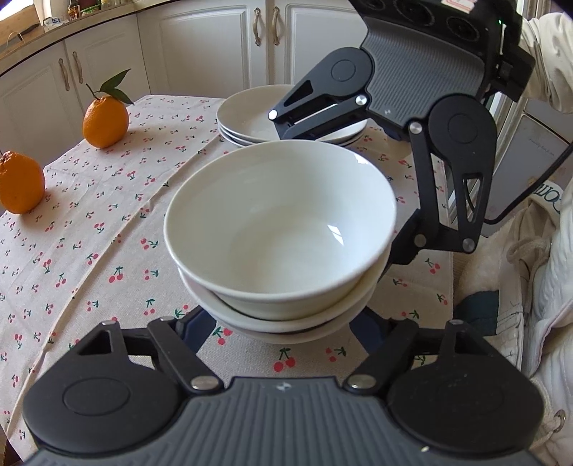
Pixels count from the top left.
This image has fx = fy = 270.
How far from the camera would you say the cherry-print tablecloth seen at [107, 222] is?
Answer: 23.9 cm.
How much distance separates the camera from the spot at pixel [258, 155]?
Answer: 15.7 cm.
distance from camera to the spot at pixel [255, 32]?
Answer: 68.5 cm.
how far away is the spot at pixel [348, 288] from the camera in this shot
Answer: 10.0 cm.
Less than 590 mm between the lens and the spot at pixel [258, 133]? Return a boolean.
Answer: True
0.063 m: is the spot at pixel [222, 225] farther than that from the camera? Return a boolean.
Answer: True
